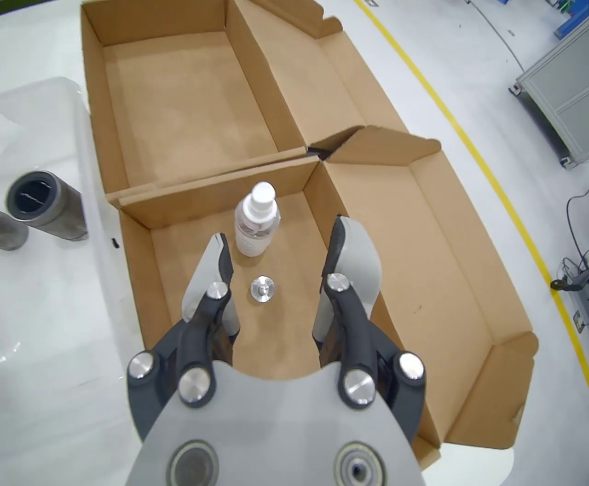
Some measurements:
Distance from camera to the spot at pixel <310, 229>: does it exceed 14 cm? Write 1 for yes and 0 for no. 1
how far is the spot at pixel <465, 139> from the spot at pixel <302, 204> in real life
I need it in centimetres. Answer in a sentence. My estimate is 174.1 cm.
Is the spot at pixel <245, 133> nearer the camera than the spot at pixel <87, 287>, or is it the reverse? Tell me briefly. the spot at pixel <87, 287>
